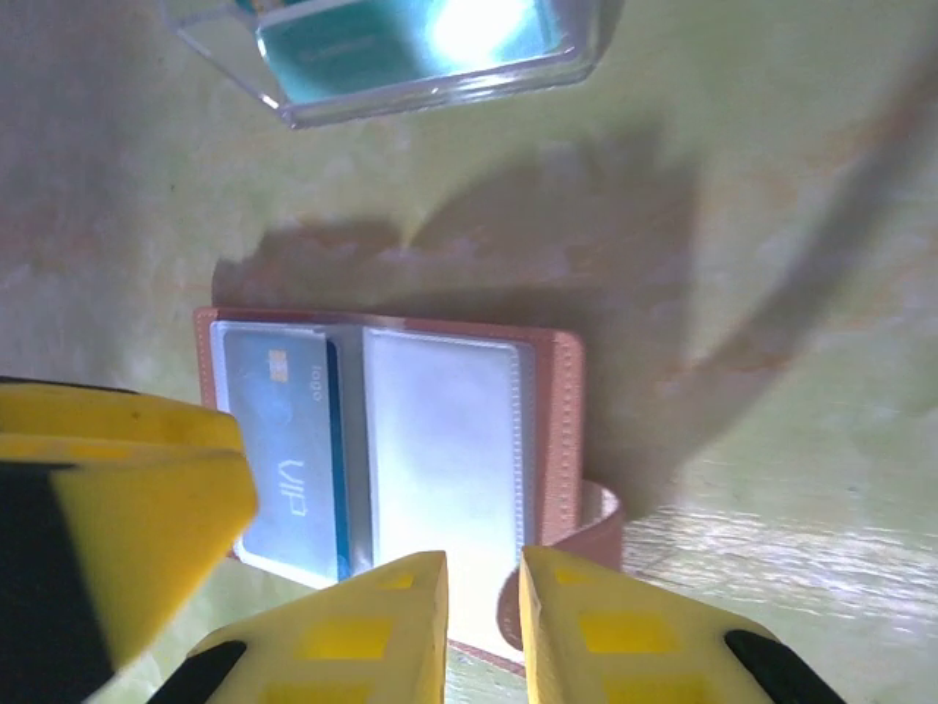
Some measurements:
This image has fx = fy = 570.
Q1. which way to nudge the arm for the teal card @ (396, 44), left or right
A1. Left, no doubt.

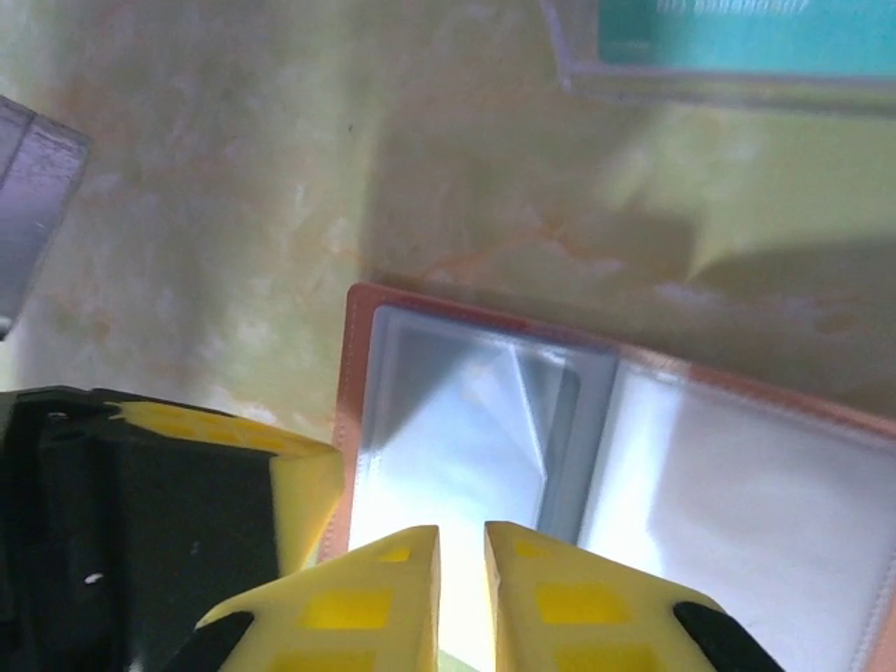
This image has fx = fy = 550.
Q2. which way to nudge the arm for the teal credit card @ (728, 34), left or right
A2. Right, no doubt.

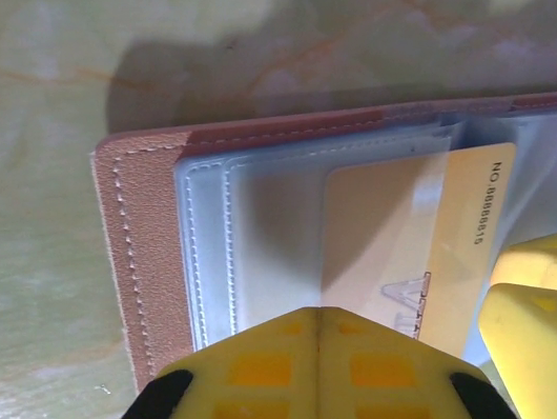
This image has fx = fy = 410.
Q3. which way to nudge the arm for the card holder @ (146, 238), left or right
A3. Left, no doubt.

